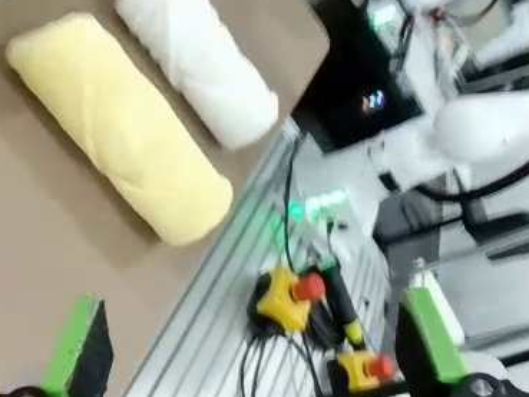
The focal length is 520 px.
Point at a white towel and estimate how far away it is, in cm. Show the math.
Location: (165, 6)
Opposite edges: (170, 79), (229, 34)
Size in pixels = sqrt((229 - 170)^2 + (79 - 34)^2) = 74 px
True size: about 7.9 cm
Distance from the camera = focal length * true size / size in pixels = 520 * 7.9 / 74 = 55.5 cm
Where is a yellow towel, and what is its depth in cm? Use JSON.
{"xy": [69, 60], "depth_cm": 38.5}
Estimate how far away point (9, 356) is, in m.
0.315
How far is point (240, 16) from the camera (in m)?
0.755
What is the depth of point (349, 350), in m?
0.882
